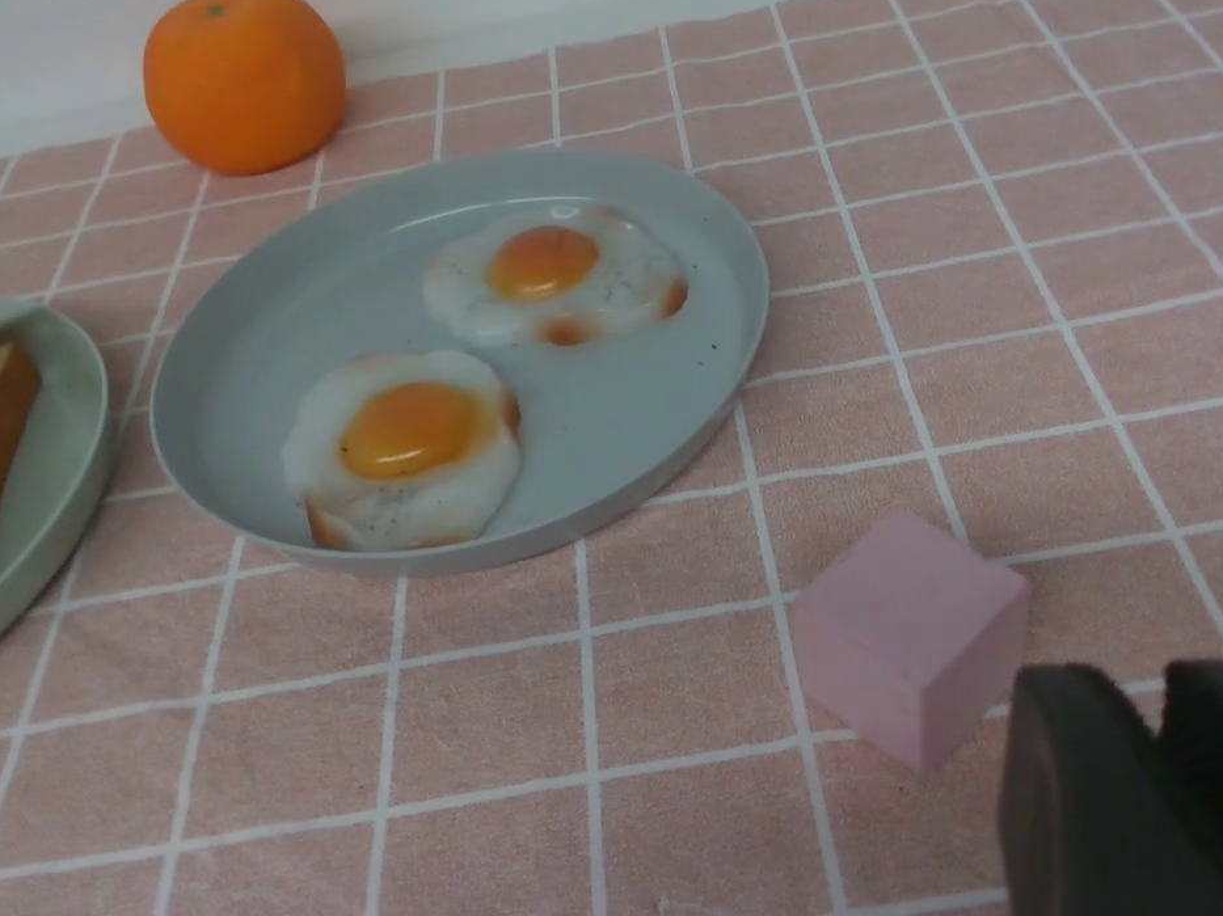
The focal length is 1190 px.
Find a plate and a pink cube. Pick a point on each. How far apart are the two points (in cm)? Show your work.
Plate: pixel (51, 496), depth ≈ 35.6 cm
Pink cube: pixel (903, 628), depth ≈ 23.2 cm
Gap in the image plane ≈ 22.9 cm
Depth gap = 35.6 − 23.2 = 12.4 cm
Total distance = √(gap in the image plane² + depth gap²) = √(22.9² + 12.4²) = 26.0 cm
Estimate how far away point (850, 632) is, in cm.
23.3
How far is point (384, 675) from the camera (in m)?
0.29
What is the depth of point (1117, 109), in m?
0.41
